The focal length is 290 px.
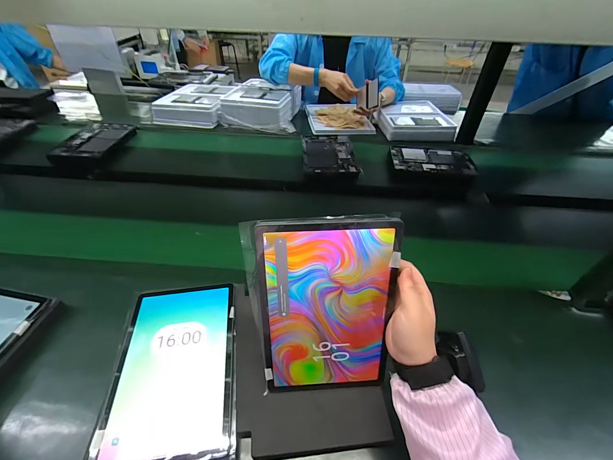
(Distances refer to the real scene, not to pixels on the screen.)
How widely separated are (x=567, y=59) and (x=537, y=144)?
0.318 metres

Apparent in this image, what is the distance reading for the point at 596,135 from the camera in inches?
52.22

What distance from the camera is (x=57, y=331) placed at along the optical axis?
49.4 cm

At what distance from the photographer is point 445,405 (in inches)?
11.95

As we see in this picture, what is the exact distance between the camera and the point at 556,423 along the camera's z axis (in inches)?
16.08

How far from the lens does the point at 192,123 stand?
43.31 inches

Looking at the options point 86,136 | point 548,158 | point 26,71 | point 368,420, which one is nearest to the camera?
point 368,420

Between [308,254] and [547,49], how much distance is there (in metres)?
1.415

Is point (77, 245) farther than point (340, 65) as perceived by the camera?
No

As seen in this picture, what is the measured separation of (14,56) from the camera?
1.580 metres

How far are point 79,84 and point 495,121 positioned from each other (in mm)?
2352

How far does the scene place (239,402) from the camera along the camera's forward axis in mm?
402

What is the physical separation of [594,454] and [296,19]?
2.186 ft

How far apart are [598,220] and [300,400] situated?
837 millimetres

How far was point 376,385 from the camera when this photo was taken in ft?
1.363

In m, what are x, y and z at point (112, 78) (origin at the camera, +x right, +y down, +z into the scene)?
(-0.881, -0.689, 1.313)

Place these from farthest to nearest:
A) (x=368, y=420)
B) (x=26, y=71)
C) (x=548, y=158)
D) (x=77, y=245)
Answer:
(x=26, y=71) > (x=548, y=158) > (x=77, y=245) > (x=368, y=420)

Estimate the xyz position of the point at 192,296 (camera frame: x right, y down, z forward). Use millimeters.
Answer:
(-291, 169, 735)

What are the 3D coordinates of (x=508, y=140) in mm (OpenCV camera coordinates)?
(887, -392, 1270)

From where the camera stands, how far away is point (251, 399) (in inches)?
16.08

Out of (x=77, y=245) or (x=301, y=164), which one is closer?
(x=77, y=245)

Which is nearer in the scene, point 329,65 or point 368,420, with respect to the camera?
point 368,420

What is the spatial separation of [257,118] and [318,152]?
31.1 centimetres
